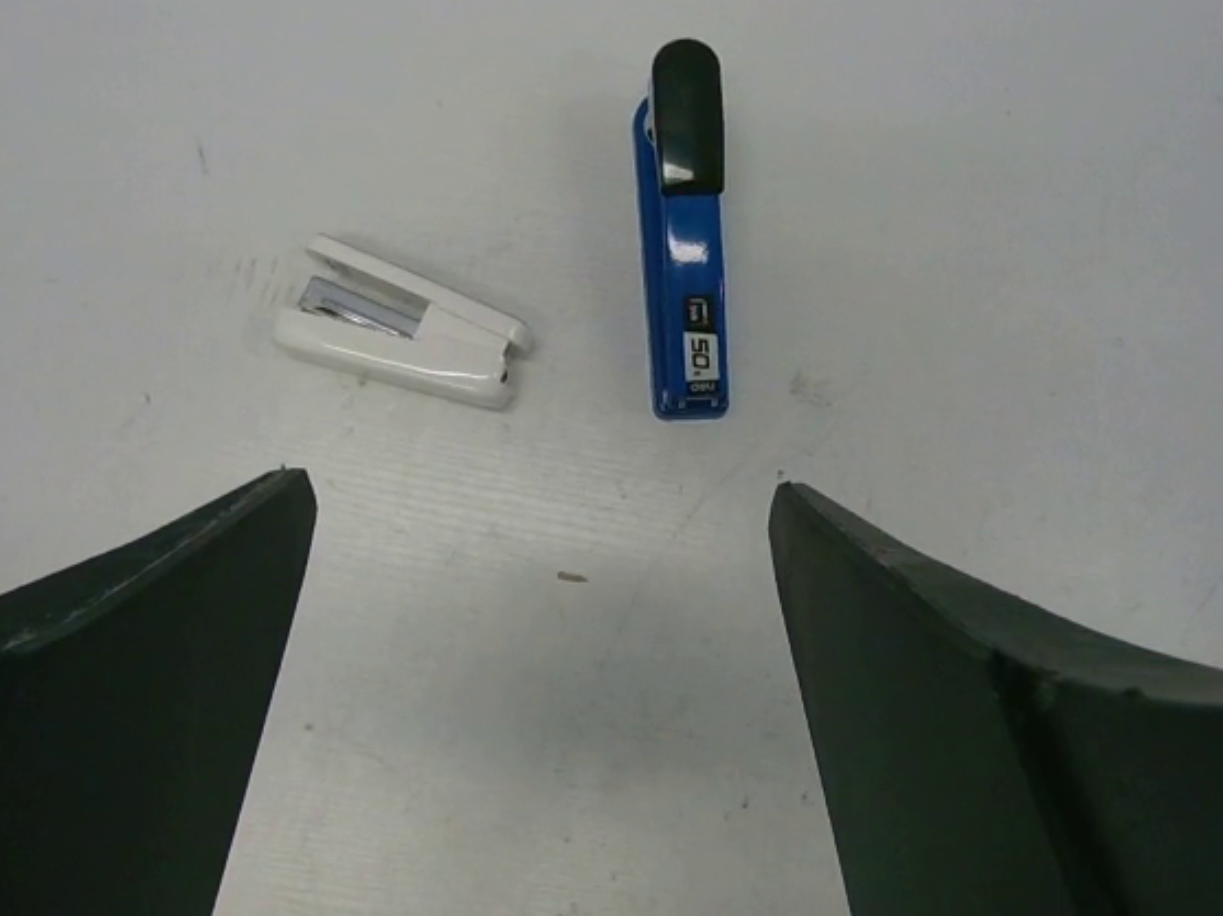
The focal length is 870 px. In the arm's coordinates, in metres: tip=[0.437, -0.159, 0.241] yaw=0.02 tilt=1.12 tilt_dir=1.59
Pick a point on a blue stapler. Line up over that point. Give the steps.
Blue stapler: at (681, 115)
Spot straight below the gripper: (554, 562)
Gap right in the picture ≈ 0.047 m
Gap up in the picture ≈ 0.169 m
Picture right, in the arm's axes = (cos(yaw), sin(yaw)) = (cos(0.02), sin(0.02)) = (1.000, 0.020)
Picture up, in the arm's axes = (-sin(yaw), cos(yaw)) = (-0.020, 1.000)
Move = gap right × picture right + gap up × picture up = 0.047 × (1.000, 0.020) + 0.169 × (-0.020, 1.000) = (0.044, 0.170) m
Goal = tip + move = (0.437, -0.159) + (0.044, 0.170) = (0.481, 0.011) m
Length of the move = √(0.044² + 0.170²) = 0.176 m
Lined up before the move (within 0.02 m)? 0.176 ≥ 0.02, so no
